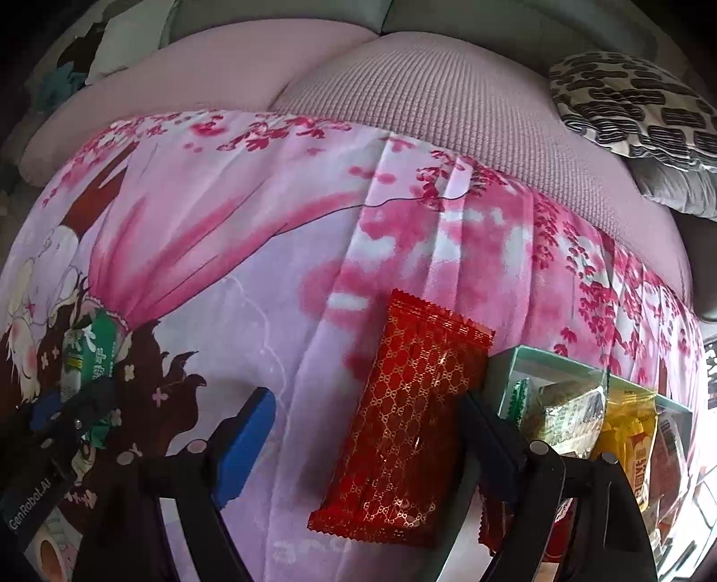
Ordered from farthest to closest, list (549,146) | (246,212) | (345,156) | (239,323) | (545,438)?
(549,146) > (345,156) > (246,212) > (239,323) > (545,438)

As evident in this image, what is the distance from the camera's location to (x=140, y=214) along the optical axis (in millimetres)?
141

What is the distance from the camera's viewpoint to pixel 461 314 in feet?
0.471

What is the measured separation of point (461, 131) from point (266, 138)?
176 millimetres

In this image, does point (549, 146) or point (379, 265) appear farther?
point (549, 146)

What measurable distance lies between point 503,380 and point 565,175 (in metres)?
0.252

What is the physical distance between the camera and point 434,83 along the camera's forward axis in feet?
0.735

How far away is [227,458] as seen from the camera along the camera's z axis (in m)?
0.068

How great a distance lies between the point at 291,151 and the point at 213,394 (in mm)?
169

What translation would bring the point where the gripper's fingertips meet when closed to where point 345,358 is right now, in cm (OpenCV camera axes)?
(-1.0, -1.6, 0.2)

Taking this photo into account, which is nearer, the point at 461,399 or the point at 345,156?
the point at 461,399

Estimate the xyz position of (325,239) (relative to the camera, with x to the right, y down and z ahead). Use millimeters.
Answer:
(-21, -43, 150)

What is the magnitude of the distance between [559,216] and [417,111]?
16.5 cm

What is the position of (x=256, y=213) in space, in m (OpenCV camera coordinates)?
(-0.066, -0.063, 0.152)

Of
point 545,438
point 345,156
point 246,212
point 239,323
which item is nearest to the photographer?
point 545,438

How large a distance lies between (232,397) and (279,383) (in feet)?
0.084

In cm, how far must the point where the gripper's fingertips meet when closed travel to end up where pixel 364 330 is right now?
3.0

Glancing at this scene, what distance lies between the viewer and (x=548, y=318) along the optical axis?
0.148 meters

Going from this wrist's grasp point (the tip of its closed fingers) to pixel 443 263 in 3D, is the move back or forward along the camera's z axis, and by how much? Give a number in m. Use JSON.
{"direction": "forward", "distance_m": 0.023}

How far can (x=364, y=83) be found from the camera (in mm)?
224

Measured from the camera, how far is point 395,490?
0.102m

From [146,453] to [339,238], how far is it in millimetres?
167

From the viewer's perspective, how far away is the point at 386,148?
0.601 ft

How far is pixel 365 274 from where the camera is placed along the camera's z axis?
14.6 cm

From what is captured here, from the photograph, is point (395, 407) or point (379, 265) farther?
point (379, 265)

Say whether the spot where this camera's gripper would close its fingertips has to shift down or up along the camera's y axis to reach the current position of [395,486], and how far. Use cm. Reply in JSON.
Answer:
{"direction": "down", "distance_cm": 3.8}

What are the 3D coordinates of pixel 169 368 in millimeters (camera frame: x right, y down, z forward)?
(-104, 28, 119)
